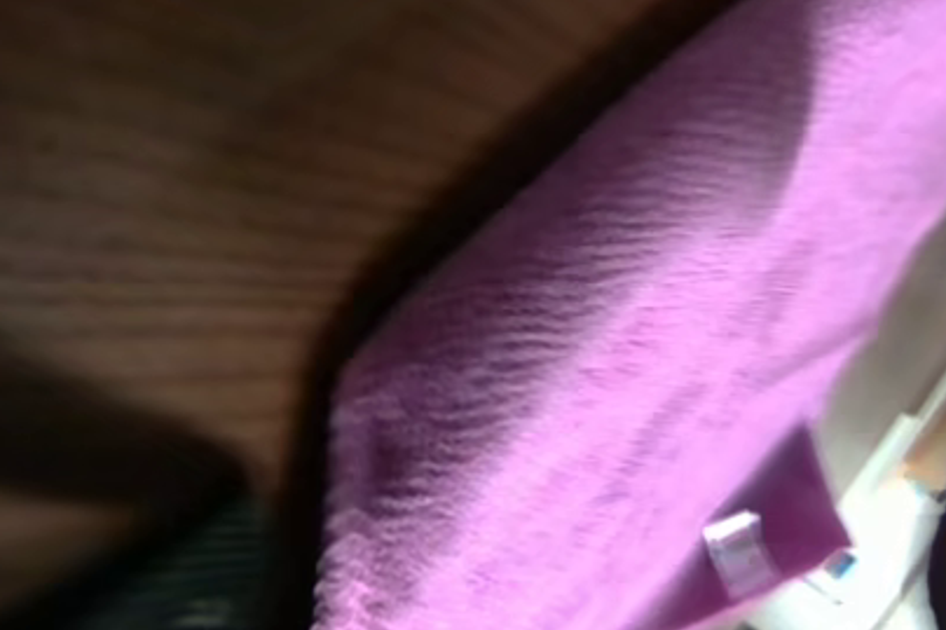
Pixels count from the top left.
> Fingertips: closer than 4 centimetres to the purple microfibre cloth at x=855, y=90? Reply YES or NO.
NO.
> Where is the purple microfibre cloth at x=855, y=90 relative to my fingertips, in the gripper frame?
4.6 centimetres right, 4.1 centimetres up, 5.5 centimetres forward.
